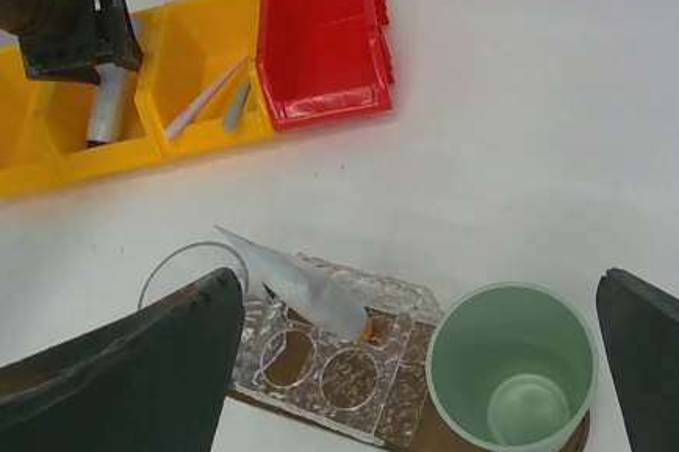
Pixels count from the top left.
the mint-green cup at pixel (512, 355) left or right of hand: Right
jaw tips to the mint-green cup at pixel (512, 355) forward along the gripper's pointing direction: 10.0 centimeters
